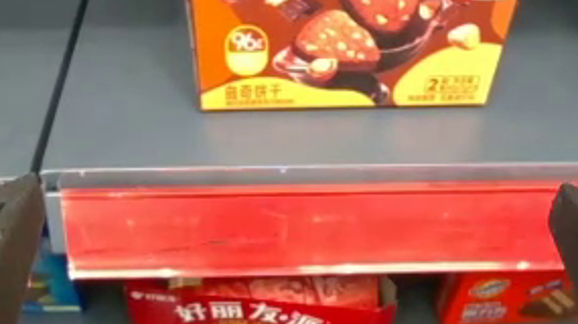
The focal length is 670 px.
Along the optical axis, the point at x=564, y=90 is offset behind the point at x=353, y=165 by 4.4 cm.
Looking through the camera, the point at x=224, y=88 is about 30.5 cm away.
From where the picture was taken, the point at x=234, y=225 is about 28.5 cm away.
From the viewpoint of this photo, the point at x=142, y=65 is 34.5 cm away.
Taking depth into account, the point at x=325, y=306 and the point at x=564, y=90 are 32.4 cm apart.
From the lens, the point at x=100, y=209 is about 28.0 cm away.
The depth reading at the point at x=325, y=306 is 59.1 cm.
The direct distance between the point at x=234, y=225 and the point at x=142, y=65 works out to 11.1 cm.
